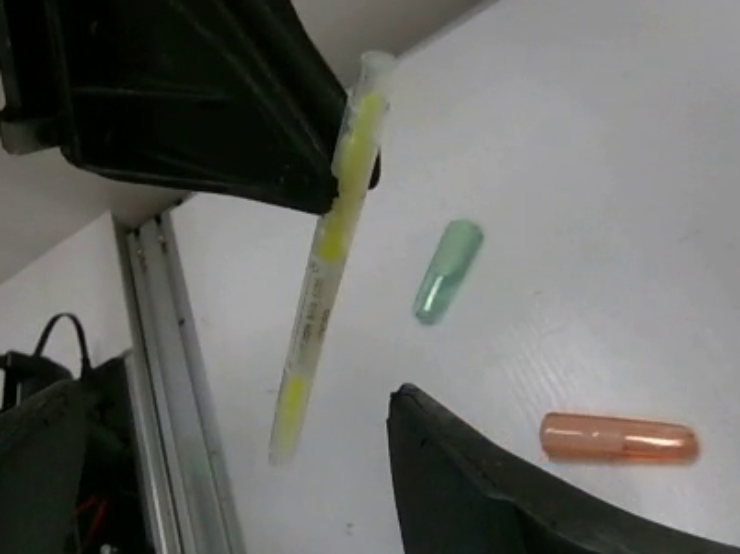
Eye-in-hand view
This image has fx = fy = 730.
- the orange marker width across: 2.6 cm.
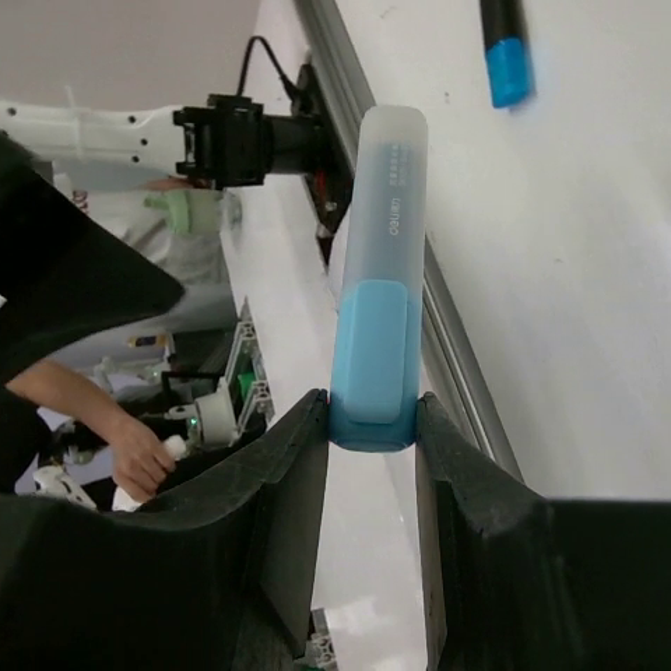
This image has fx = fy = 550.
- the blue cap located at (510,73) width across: 2.6 cm.
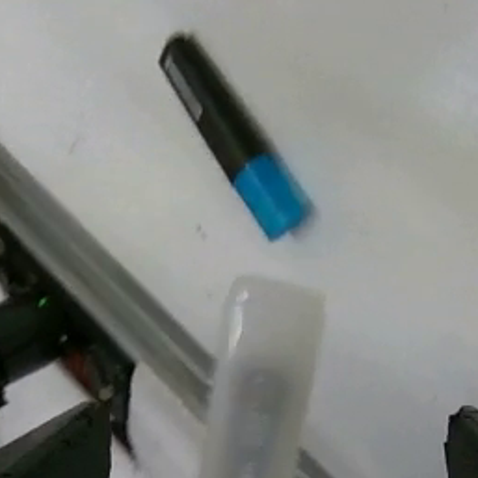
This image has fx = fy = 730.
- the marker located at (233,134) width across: 2.3 cm.
